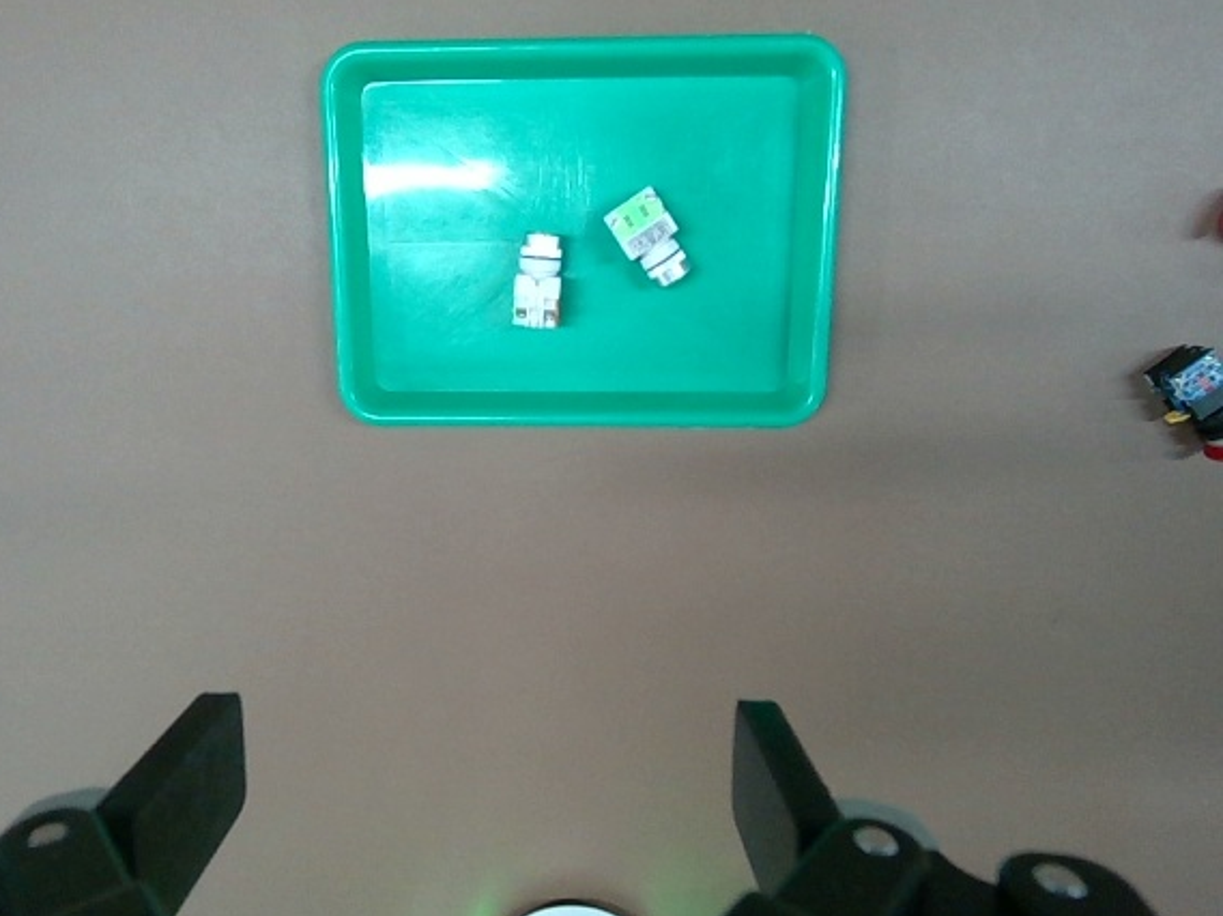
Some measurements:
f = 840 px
- To pick up the green plastic tray at (465, 147), how wide is it across?
A: 33.5 cm
B: 22.3 cm
- A
- Work out how far the green plastic tray at (465, 147) is from the camera's viewpoint.
A: 56.7 cm
B: 37.4 cm
- A
